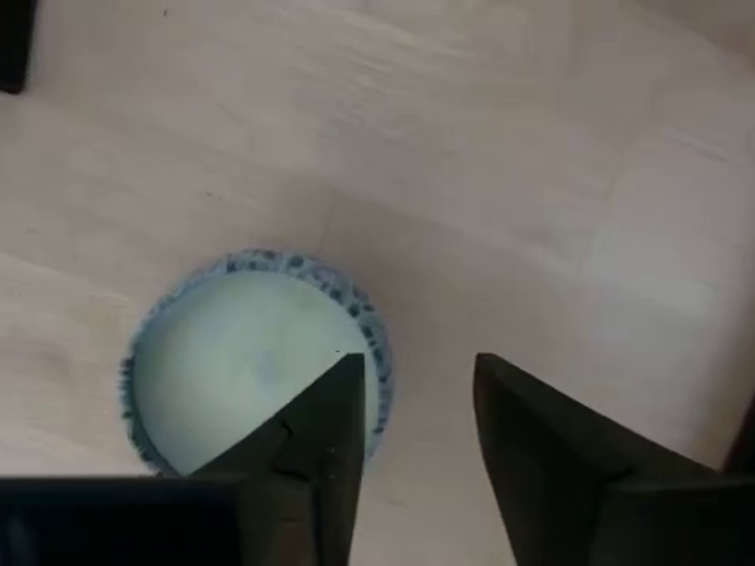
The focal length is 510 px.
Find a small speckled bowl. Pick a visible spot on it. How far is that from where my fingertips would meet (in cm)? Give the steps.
Where the fingertips would meet: at (416, 371), depth: about 10.9 cm
Small speckled bowl: at (244, 335), depth: about 11.5 cm
Forward = object depth - fingertip depth = 11.5 - 10.9 = 0.6 cm
Right of the fingertips: about -3.8 cm
Down from the fingertips: about -0.7 cm
Straight-line distance = sqrt(forward^2 + right^2 + down^2) = sqrt(0.6^2 + (-3.8)^2 + (-0.7)^2) = 3.9 cm
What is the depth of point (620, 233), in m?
0.141
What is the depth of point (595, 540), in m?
0.059
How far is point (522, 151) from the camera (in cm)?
13.9
